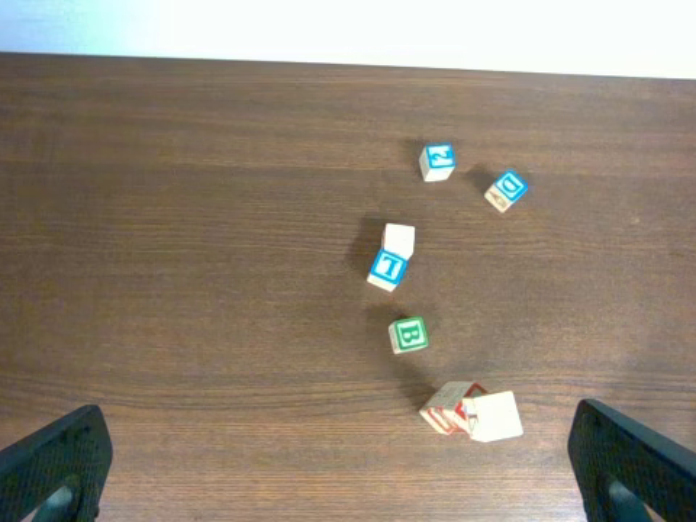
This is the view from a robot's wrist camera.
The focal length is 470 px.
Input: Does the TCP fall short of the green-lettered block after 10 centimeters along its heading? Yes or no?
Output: yes
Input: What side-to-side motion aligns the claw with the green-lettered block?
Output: right by 6.4 centimeters
